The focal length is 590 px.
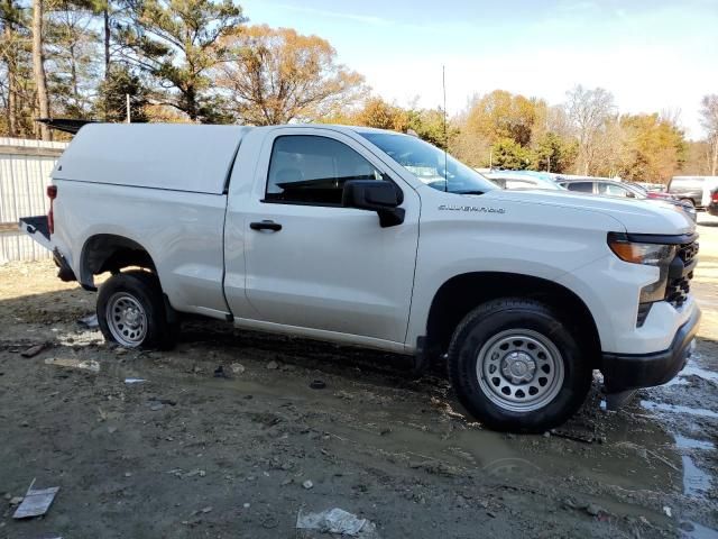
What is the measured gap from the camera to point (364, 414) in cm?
418

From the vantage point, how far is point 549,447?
3.70 meters

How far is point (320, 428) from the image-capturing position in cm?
391

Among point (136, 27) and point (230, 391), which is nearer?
point (230, 391)

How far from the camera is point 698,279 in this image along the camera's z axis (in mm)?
10406

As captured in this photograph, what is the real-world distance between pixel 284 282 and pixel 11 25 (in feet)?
105

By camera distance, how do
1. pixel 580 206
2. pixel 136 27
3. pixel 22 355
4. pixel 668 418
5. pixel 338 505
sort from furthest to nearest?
pixel 136 27 > pixel 22 355 > pixel 668 418 > pixel 580 206 > pixel 338 505

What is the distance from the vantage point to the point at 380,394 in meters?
4.57

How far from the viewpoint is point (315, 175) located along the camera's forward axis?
439cm

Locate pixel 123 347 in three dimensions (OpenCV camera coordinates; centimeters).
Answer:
(-222, 74, 554)

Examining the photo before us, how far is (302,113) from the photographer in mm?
43062

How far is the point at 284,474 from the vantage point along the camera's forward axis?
3.29 m

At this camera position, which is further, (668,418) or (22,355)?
(22,355)

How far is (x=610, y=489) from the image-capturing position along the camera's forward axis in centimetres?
324

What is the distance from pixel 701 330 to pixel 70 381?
6.61 meters

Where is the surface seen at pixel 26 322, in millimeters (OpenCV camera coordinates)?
(-3655, 585, 6434)

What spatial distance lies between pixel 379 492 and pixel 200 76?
34.4 metres

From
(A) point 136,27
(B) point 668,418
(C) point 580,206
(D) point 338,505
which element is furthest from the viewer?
(A) point 136,27

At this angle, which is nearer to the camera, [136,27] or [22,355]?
[22,355]

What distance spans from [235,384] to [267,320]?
0.61 metres

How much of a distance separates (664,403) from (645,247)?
1779mm

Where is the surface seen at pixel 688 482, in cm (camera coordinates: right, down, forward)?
(188, 121, 334)

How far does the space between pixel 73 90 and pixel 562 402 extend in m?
33.7
